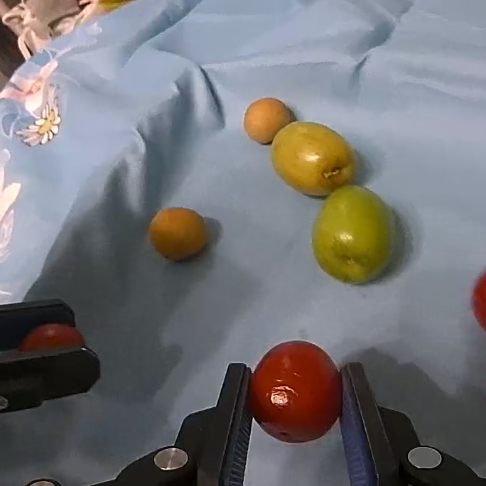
Check whether the small red tomato at column 295, row 384 measures more than 2 inches from side to side.

no

